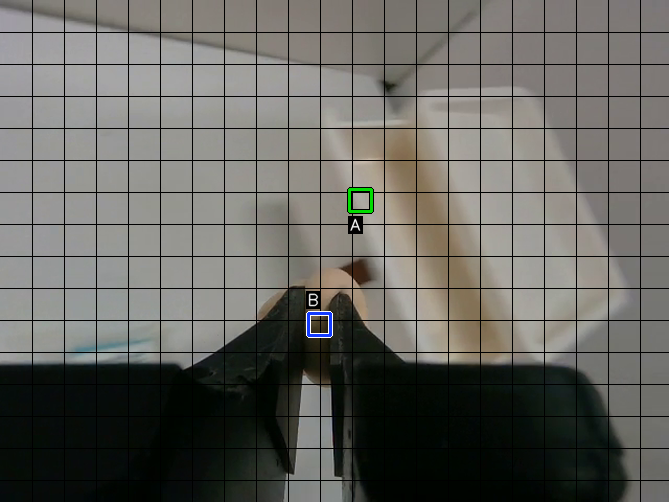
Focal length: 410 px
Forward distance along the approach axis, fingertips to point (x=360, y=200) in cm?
15.5 centimetres
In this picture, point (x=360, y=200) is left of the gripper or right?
right
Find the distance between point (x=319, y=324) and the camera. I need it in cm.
13.8 centimetres
